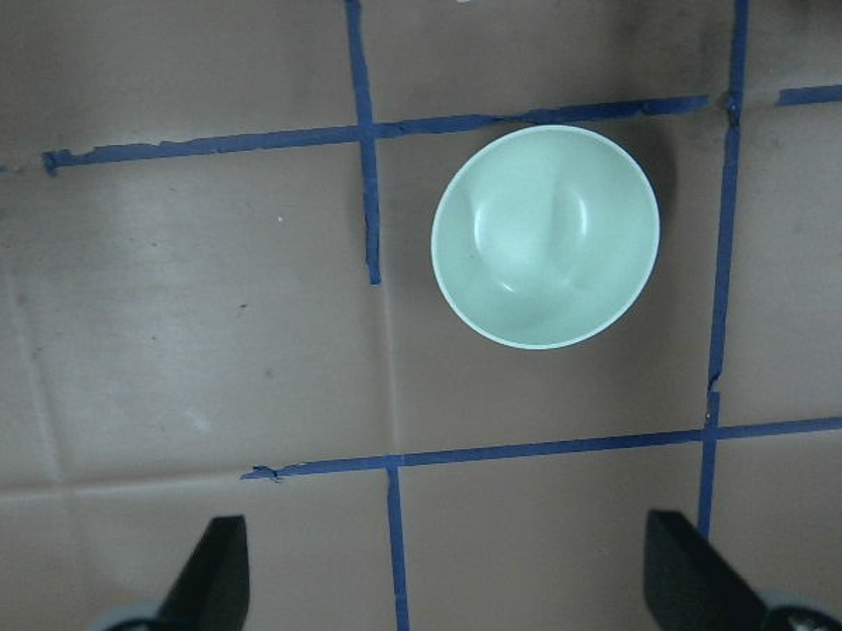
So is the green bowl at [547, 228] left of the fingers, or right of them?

right

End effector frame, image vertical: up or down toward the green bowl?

up

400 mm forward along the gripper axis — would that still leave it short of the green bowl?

no

